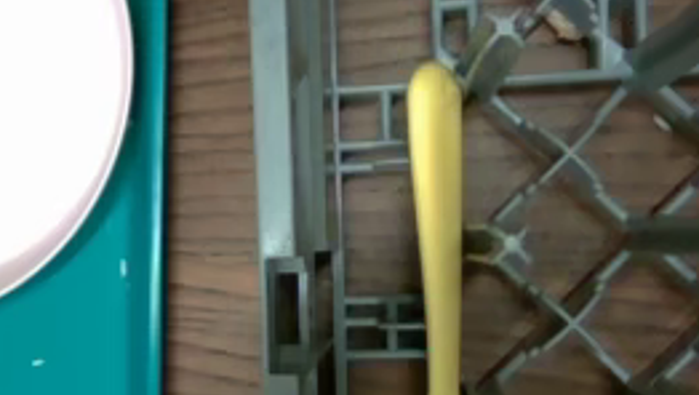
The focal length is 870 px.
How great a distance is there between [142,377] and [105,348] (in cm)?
2.2

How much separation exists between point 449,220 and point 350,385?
3.02 inches

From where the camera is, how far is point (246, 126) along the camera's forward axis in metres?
0.317

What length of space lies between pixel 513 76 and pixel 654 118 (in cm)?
4.7

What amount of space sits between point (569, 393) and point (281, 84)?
0.161 metres

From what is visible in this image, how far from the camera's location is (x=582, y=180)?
29.8cm

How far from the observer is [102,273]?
316 millimetres

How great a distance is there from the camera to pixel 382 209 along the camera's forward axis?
1.012ft

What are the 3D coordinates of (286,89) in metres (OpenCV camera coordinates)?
(-0.016, -0.026, 0.215)

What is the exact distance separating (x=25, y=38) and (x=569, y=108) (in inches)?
7.72

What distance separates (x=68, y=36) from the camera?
31.7cm

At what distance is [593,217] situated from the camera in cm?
30.6

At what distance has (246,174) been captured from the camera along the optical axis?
316mm

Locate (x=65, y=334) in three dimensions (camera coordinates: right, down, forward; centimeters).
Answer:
(-10.8, 5.2, 31.6)

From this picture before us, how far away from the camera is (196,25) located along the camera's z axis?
1.048 ft

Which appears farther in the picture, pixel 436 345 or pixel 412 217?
pixel 412 217

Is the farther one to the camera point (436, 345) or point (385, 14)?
point (385, 14)

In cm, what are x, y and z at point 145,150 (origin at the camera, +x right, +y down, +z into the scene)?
(-7.5, -1.7, 31.2)

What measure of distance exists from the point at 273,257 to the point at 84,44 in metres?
0.148

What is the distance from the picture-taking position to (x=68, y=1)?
1.041ft
